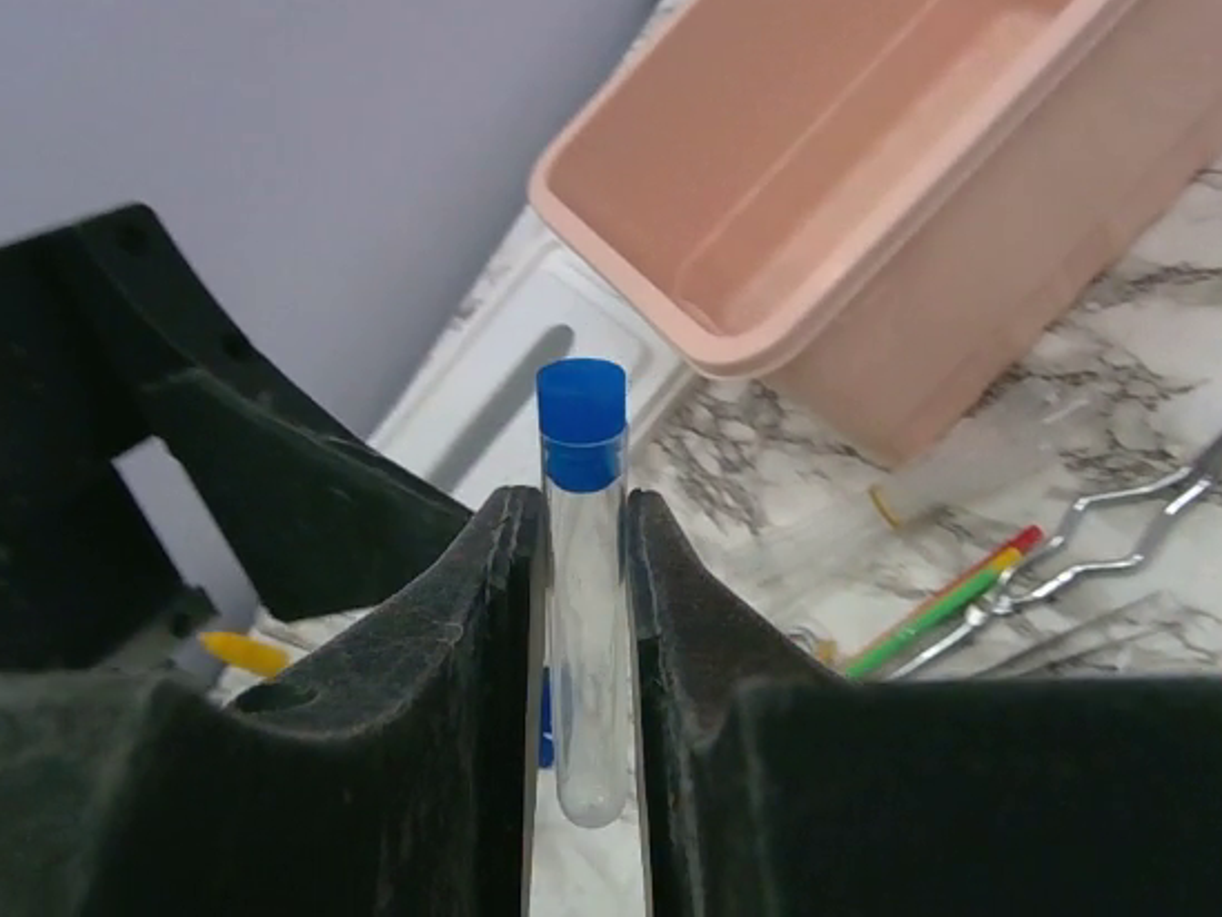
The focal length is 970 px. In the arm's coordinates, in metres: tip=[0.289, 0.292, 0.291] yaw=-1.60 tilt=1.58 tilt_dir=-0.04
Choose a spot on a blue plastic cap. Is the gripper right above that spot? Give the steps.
Blue plastic cap: pixel (582, 401)
Going straight down, the gripper lands at: (1090, 881)
Gap right in the picture ≈ 0.013 m (measured parallel to the ground, though from here the point appears left of the landing spot)
Gap up in the picture ≈ 0.004 m
Picture right, in the arm's axes = (cos(yaw), sin(yaw)) = (cos(-1.60), sin(-1.60)) = (-0.029, -1.000)
Picture up, in the arm's axes = (-sin(yaw), cos(yaw)) = (1.000, -0.029)
Move = gap right × picture right + gap up × picture up = 0.013 × (-0.029, -1.000) + 0.004 × (1.000, -0.029) = (0.004, -0.013) m
Goal = tip + move = (0.289, 0.292) + (0.004, -0.013) = (0.293, 0.279) m
Distance to move = √(0.004² + (-0.013)²) = 0.014 m
Lined up (within 0.02 m)? 0.014 < 0.02, so yes
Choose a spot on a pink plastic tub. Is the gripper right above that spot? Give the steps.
Pink plastic tub: pixel (1051, 183)
Going straight down, the gripper lands at: (1090, 881)
Gap right in the picture ≈ 0.078 m (measured parallel to the ground, though from here the point appears left of the landing spot)
Gap up in the picture ≈ 0.210 m
Picture right, in the arm's axes = (cos(yaw), sin(yaw)) = (cos(-1.60), sin(-1.60)) = (-0.029, -1.000)
Picture up, in the arm's axes = (-sin(yaw), cos(yaw)) = (1.000, -0.029)
Move = gap right × picture right + gap up × picture up = 0.078 × (-0.029, -1.000) + 0.210 × (1.000, -0.029) = (0.208, -0.084) m
Goal = tip + move = (0.289, 0.292) + (0.208, -0.084) = (0.497, 0.208) m
Distance to move = √(0.208² + (-0.084)²) = 0.224 m
Lined up (within 0.02 m)? 0.224 ≥ 0.02, so no
